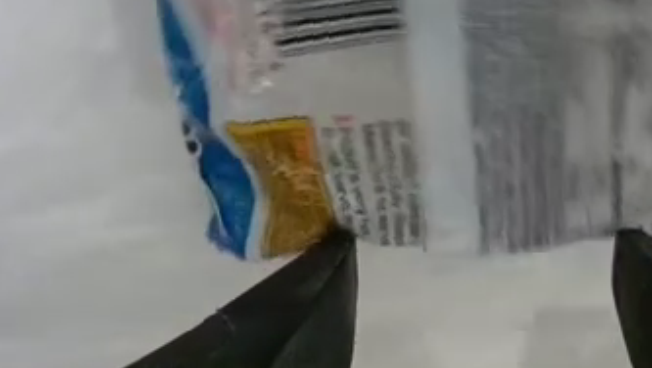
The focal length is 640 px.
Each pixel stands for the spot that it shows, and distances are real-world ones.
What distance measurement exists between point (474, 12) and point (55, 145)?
0.091m

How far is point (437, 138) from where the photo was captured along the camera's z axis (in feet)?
0.338

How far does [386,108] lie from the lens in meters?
0.101

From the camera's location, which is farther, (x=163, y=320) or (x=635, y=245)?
(x=163, y=320)

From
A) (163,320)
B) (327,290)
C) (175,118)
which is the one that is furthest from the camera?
(163,320)

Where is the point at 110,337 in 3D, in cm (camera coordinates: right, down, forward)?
(-5.1, 3.7, 16.6)

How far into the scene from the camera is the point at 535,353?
172 millimetres

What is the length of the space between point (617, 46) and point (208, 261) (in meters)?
0.102

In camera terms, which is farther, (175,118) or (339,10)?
(175,118)

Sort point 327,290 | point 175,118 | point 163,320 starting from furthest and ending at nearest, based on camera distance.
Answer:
point 163,320, point 175,118, point 327,290

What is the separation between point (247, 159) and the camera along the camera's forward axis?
4.32 inches

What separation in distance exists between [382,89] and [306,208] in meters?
0.026

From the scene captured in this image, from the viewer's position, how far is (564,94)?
0.100 m

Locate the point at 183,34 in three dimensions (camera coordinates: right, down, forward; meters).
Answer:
(-0.022, -0.023, 0.102)

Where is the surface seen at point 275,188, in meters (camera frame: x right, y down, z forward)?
(-0.008, 0.001, 0.112)

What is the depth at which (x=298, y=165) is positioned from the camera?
10.8 cm

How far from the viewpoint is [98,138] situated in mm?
138

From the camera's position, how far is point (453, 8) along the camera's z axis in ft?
0.303

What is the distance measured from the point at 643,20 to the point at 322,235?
6.6 centimetres

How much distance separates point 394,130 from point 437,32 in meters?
0.018

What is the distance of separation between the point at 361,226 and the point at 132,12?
5.9cm

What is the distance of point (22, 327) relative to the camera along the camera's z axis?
0.537 feet

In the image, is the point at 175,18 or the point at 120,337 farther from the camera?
the point at 120,337
